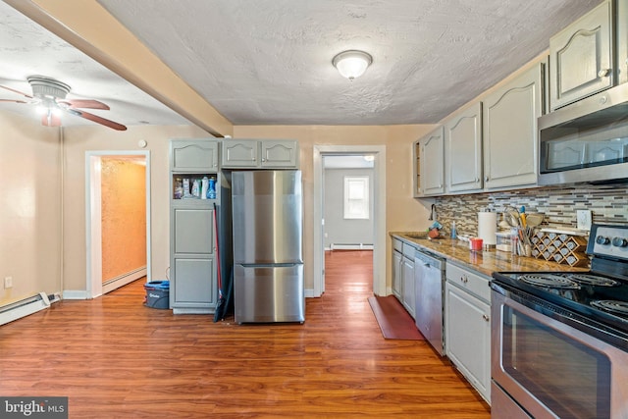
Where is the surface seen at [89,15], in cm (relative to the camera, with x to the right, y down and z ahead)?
(-122, -106, 147)

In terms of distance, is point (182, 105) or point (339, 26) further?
point (182, 105)

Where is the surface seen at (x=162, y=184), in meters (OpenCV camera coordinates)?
(-2.07, -0.33, 3.66)

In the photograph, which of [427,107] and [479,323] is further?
[427,107]

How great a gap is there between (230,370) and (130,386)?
682 mm

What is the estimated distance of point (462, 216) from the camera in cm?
311

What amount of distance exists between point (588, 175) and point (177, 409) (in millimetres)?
2660

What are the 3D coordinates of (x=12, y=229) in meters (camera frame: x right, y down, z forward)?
(-3.46, 0.23, 3.08)

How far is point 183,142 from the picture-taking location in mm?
3129

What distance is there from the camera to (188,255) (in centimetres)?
313

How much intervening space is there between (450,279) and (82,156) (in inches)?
184

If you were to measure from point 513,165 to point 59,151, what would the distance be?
517 cm

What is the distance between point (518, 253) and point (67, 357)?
377 cm

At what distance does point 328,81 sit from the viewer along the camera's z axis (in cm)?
242

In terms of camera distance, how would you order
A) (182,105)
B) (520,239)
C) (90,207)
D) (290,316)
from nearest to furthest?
(520,239)
(182,105)
(290,316)
(90,207)

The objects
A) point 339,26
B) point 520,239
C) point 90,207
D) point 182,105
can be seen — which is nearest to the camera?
point 339,26

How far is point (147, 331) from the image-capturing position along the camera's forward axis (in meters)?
2.75

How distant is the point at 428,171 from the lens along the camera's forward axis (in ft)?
10.8

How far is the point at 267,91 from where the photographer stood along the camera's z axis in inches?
104

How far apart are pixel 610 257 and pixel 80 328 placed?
4346 millimetres

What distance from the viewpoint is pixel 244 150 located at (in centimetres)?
316

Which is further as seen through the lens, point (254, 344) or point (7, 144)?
point (7, 144)

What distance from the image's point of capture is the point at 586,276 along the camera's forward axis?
1427 mm
